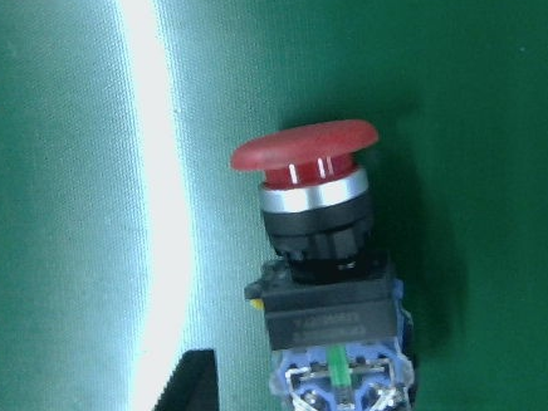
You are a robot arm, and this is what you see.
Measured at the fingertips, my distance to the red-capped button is 61 mm.
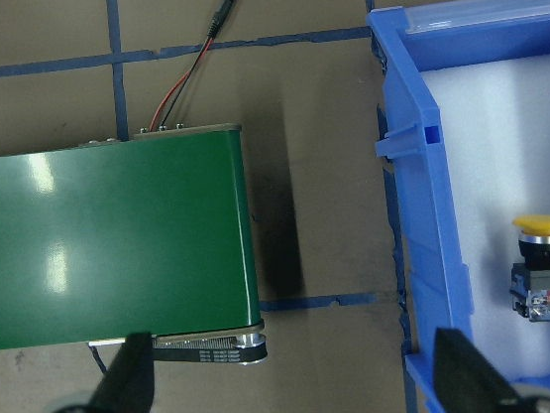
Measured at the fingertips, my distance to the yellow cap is 273 mm.
